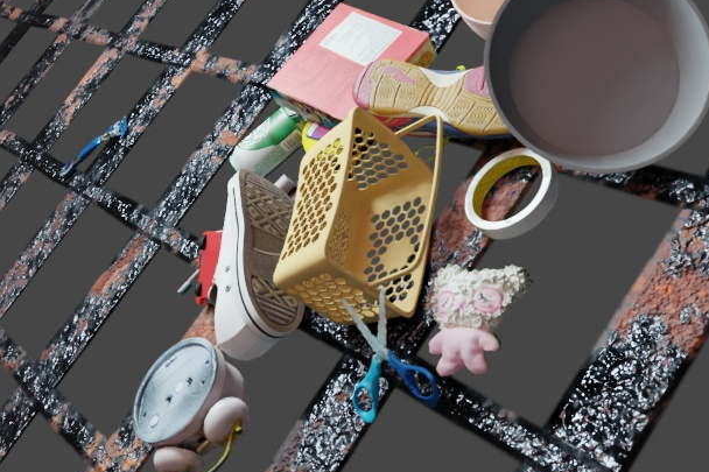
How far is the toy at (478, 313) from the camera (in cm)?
94.0
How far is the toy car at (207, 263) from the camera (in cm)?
123.1
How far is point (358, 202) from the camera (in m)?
0.962
